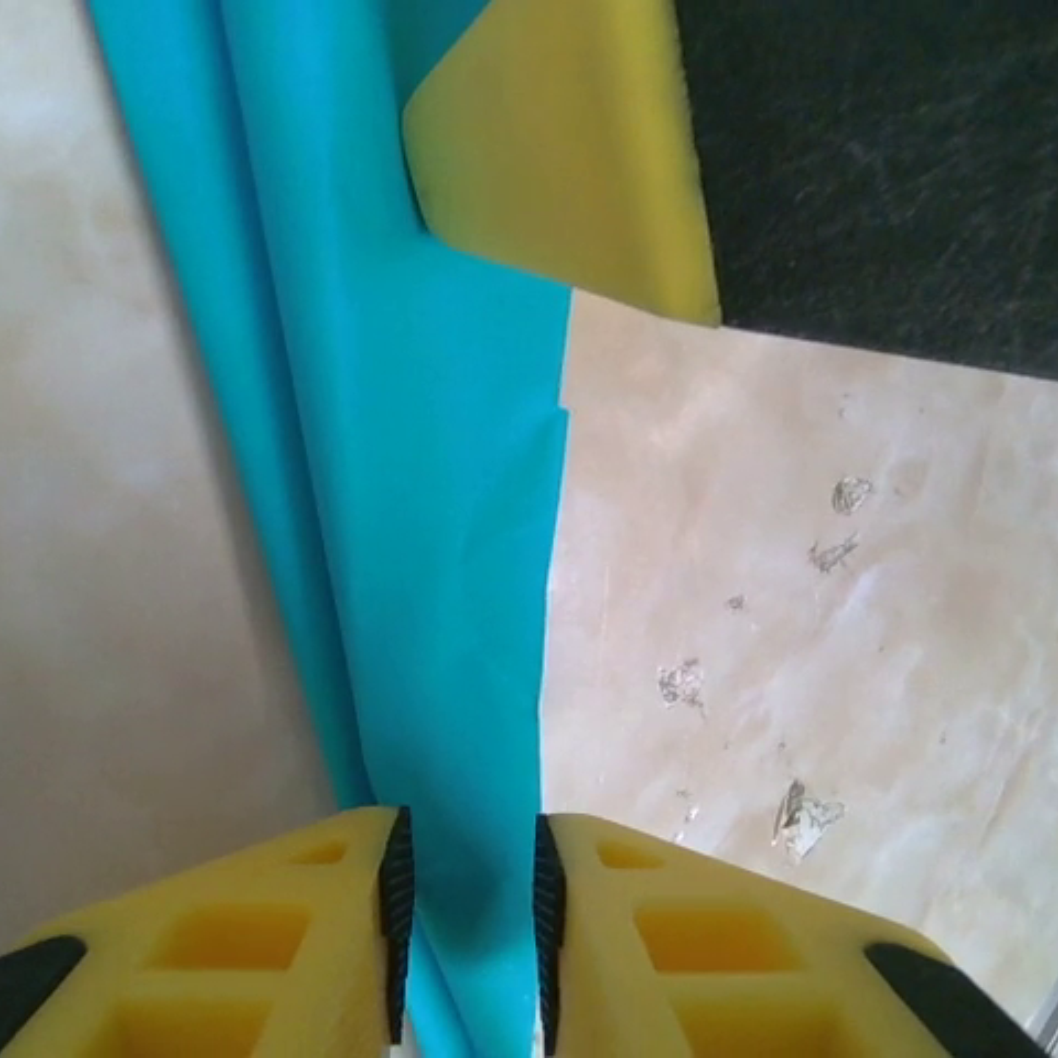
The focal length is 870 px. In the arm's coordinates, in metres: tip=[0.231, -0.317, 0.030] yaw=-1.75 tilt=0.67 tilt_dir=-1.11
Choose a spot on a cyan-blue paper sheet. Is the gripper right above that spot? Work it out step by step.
Cyan-blue paper sheet: at (382, 364)
Where the gripper would land: (427, 820)
Error right in the image ≈ -0.006 m
Error up in the image ≈ 0.053 m
Image right, in the arm's axes = (cos(yaw), sin(yaw)) = (cos(-1.75), sin(-1.75)) = (-0.178, -0.984)
Image up, in the arm's axes = (-sin(yaw), cos(yaw)) = (0.984, -0.178)
Move = error right * image right + error up * image up = -0.006 * (-0.178, -0.984) + 0.053 * (0.984, -0.178) = (0.053, -0.004) m
Target = tip + move = (0.231, -0.317) + (0.053, -0.004) = (0.284, -0.321) m
Distance to move = sqrt(0.053^2 + (-0.004)^2) = 0.053 m
Lined up (within 0.02 m)? 0.053 >= 0.02, so no
